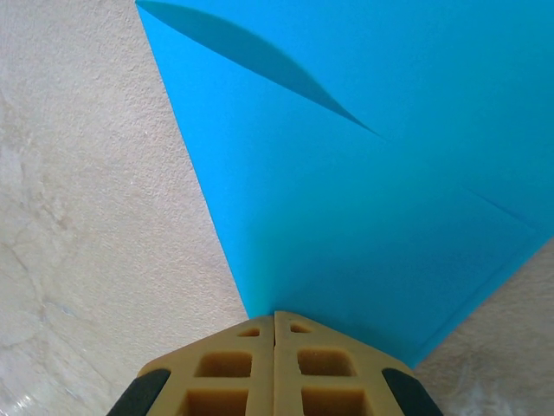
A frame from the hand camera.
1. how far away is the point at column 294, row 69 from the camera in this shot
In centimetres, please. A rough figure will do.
7cm
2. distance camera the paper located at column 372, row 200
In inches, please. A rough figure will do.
3in
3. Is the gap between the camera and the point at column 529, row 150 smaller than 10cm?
Yes
